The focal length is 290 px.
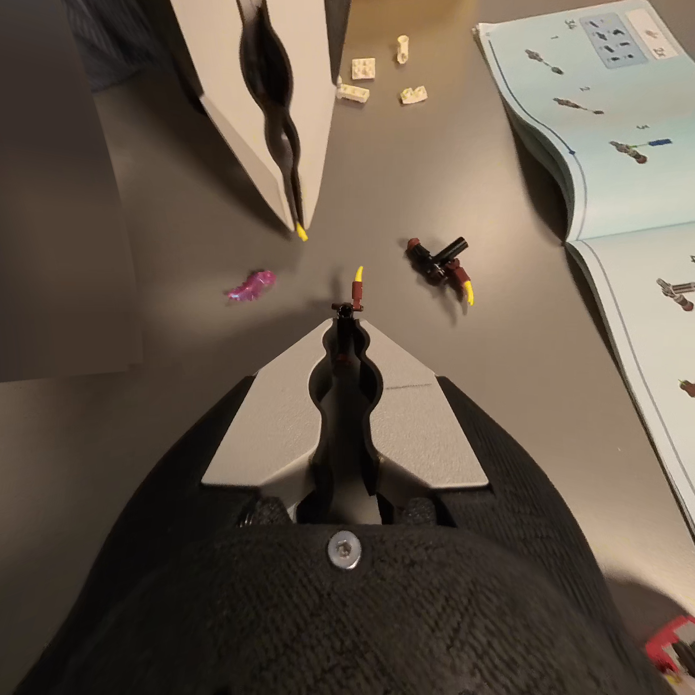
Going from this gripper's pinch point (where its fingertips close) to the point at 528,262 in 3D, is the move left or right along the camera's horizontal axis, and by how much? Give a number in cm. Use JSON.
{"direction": "right", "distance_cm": 9.9}

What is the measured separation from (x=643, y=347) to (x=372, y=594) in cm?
17.1

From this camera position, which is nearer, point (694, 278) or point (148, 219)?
point (694, 278)

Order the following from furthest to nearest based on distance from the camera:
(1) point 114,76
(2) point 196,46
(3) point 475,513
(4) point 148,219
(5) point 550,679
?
(1) point 114,76 > (4) point 148,219 > (2) point 196,46 > (3) point 475,513 > (5) point 550,679

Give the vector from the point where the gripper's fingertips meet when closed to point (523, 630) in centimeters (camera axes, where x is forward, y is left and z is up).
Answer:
(-11.2, -2.5, -5.4)

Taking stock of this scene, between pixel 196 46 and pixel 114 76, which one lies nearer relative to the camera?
pixel 196 46

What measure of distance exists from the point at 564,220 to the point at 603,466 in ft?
0.43

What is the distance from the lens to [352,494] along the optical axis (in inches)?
5.18

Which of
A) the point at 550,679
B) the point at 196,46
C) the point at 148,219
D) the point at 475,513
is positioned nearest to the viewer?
the point at 550,679

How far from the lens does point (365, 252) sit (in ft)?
0.55

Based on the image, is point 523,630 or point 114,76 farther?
point 114,76

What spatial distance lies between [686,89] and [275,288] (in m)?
0.28

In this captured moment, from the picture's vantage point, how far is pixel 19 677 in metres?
0.12

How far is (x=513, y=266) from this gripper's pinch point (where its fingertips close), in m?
0.10

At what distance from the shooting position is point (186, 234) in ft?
0.59

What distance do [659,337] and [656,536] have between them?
88 mm

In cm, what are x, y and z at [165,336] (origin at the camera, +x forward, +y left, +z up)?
(16.1, 10.0, 0.6)

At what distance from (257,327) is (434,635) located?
14.3cm

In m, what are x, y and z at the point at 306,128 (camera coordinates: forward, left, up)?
(0.138, 0.019, 0.103)

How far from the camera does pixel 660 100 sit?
0.575 feet

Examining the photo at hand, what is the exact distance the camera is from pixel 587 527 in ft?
0.40

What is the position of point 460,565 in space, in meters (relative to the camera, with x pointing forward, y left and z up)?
(0.048, -0.019, -0.036)

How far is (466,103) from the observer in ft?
0.65

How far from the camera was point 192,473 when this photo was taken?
67 mm

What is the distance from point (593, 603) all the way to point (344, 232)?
0.17 metres

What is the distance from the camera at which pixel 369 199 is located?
0.588 ft

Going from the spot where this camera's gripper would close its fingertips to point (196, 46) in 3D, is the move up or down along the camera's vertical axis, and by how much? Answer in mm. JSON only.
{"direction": "up", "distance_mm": 110}
